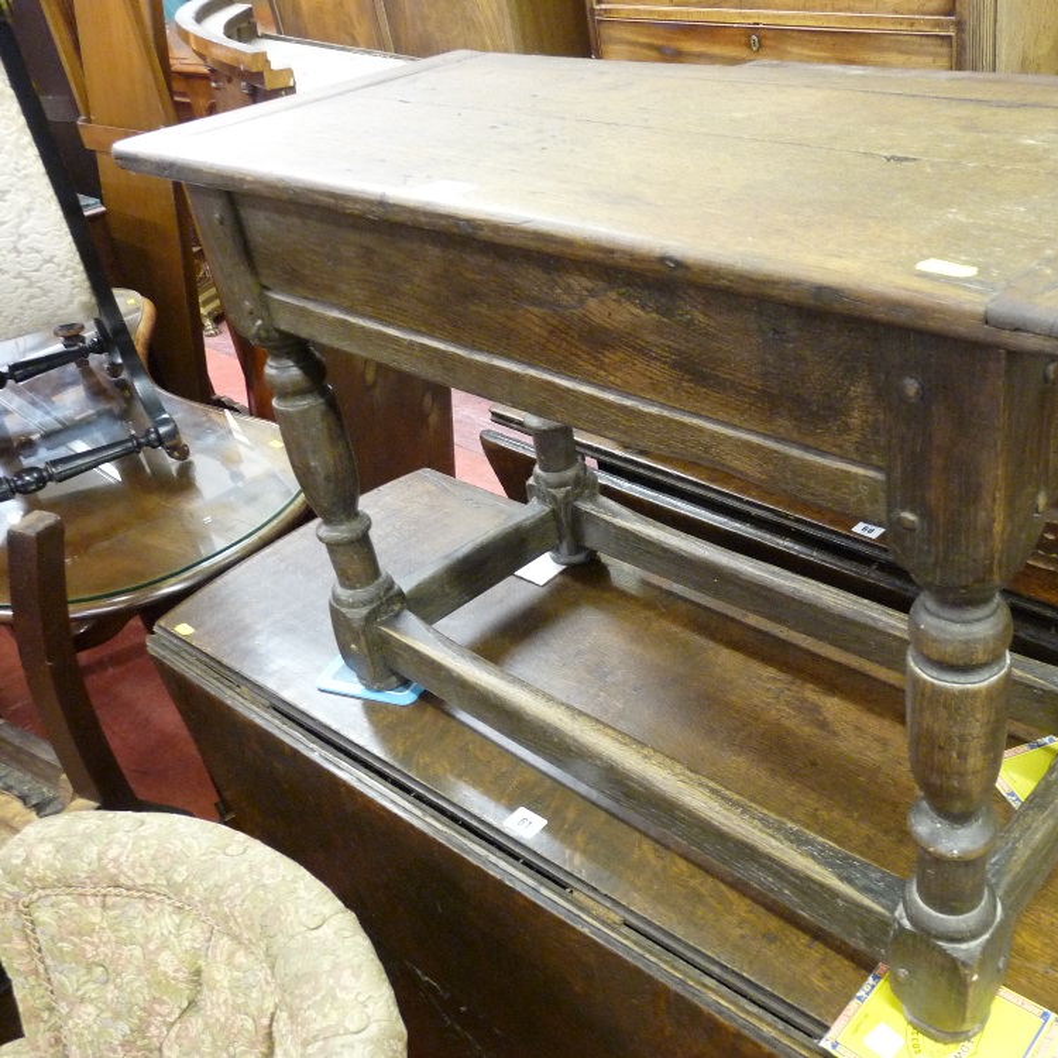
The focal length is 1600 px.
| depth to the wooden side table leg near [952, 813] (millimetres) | 1172 |
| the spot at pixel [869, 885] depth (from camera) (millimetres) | 1299 |
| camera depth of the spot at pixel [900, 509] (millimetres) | 1070 |
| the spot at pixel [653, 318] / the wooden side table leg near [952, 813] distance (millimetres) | 420 |
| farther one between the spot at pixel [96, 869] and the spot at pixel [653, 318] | spot at pixel [96, 869] |
